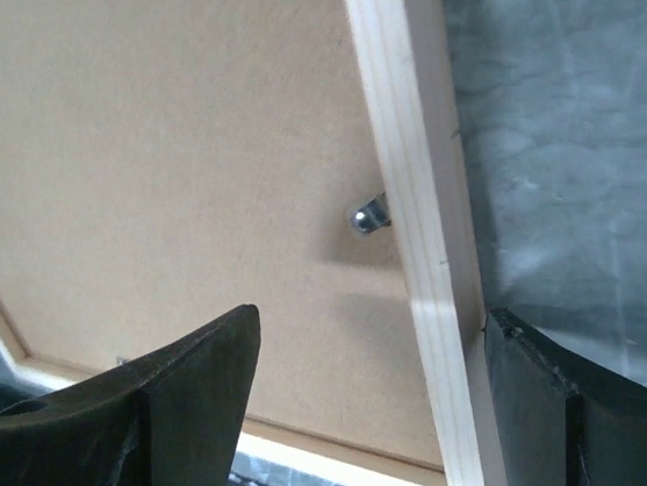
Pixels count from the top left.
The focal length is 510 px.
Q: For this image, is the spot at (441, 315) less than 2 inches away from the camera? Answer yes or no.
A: no
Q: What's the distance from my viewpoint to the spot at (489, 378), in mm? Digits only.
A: 136
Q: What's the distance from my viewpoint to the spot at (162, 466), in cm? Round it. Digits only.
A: 9
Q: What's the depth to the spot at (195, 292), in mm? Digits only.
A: 223
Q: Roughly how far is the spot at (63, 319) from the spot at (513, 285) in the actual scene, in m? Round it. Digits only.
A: 0.27
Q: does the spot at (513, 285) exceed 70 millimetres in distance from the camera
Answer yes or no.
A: yes
